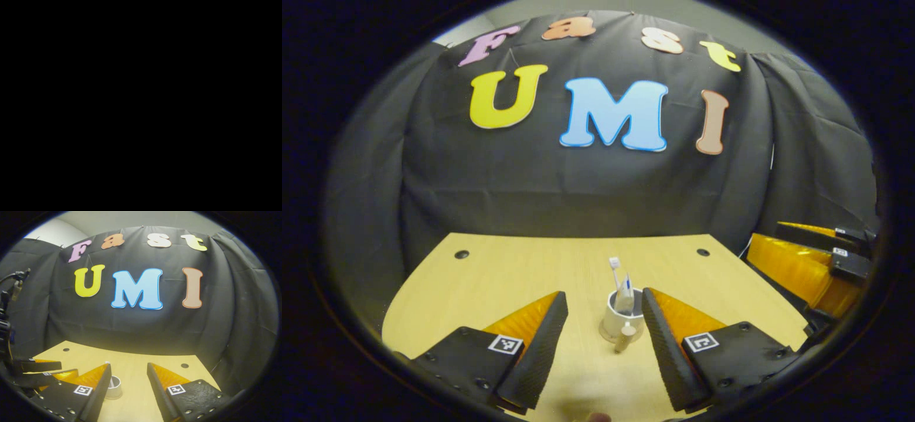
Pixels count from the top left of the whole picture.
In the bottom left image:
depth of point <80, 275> Roughly 757 millimetres.
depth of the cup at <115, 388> Roughly 250 millimetres.
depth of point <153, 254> Roughly 649 millimetres.
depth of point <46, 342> Roughly 746 millimetres.
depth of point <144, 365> Roughly 556 millimetres.
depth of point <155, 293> Roughly 647 millimetres.
